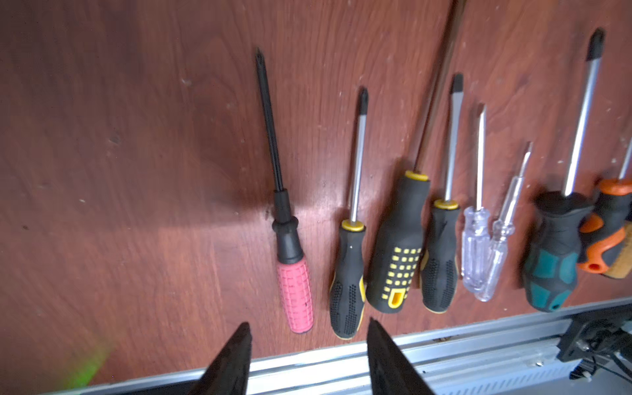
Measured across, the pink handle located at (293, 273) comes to 19 mm.
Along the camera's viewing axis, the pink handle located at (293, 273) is 140 mm out.
